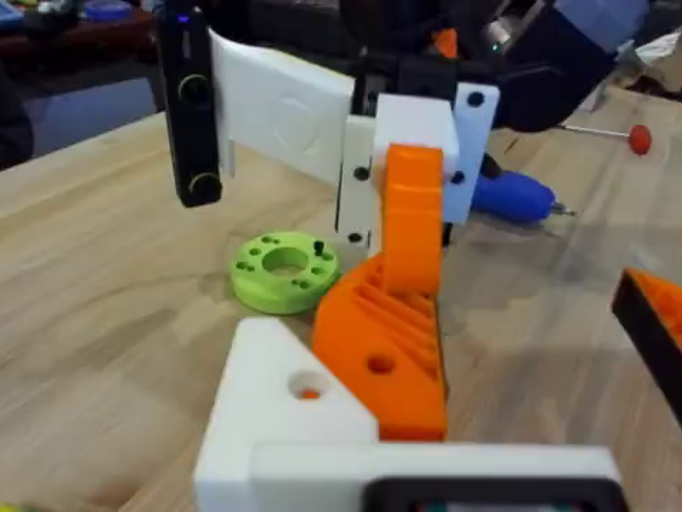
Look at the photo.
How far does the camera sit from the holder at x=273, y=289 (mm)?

400

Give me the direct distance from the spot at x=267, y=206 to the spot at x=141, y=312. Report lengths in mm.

174

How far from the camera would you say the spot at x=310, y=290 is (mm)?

400

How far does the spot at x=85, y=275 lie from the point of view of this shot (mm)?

442

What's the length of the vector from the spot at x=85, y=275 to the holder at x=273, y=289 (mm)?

164

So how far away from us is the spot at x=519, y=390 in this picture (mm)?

350

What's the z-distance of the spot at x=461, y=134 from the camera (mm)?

234

